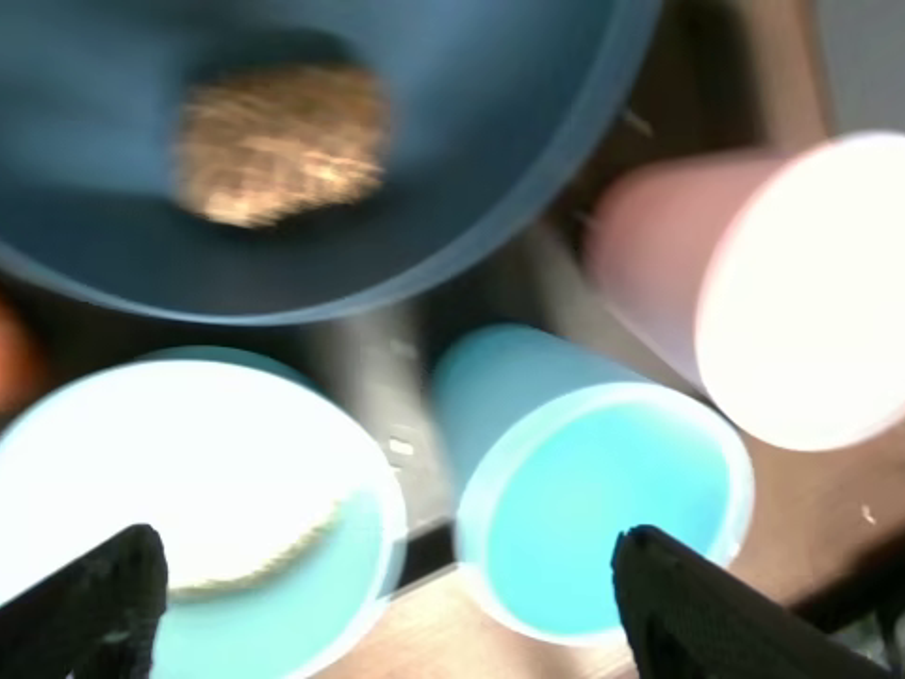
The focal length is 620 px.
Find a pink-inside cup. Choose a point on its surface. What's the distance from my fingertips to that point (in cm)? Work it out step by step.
Where the fingertips would meet: at (388, 556), depth ≈ 9.5 cm
Pink-inside cup: at (790, 266), depth ≈ 14.3 cm
Ahead = object depth − fingertip depth = 14.3 − 9.5 = 4.8 cm
Right of the fingertips ≈ 9.4 cm
Down from the fingertips ≈ -5.1 cm
Distance = √(ahead² + right² + down²) = √(4.8² + 9.4² + (-5.1)²) = 11.7 cm
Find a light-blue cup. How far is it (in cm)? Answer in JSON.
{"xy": [592, 455], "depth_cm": 20.1}
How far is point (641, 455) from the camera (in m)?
0.18
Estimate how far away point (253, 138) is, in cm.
16.6
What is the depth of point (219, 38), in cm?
17.9
